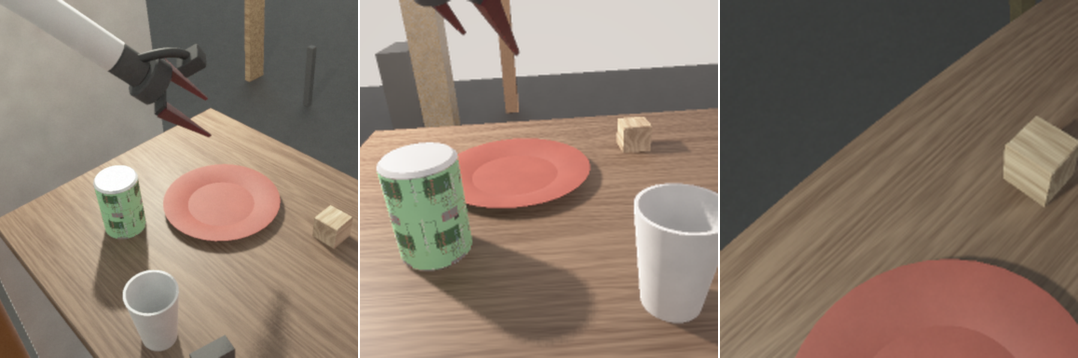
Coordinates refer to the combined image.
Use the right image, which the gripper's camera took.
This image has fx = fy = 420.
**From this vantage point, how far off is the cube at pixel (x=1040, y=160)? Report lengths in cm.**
around 29.2 centimeters

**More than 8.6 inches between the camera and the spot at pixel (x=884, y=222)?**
yes

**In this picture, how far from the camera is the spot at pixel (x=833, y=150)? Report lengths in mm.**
around 1681 millimeters

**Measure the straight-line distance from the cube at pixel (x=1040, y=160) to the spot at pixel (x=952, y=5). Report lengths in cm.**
around 215.0 centimeters

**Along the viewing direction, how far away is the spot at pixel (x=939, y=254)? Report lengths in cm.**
around 30.7 centimeters

